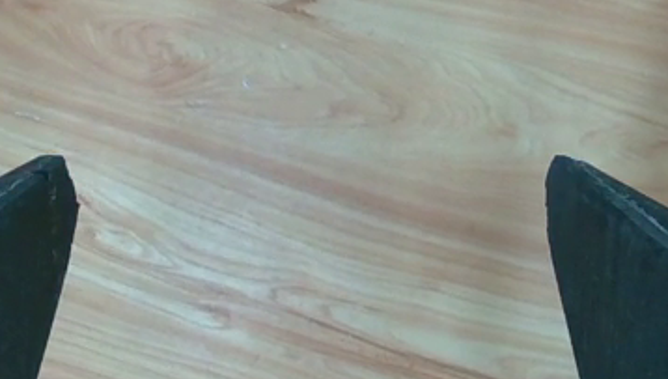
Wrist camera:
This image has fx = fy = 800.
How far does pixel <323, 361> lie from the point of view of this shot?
Around 35.8 cm
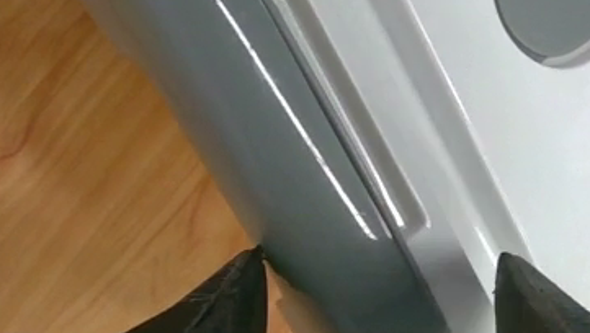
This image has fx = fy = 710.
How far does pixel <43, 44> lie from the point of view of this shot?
Around 26.5 cm
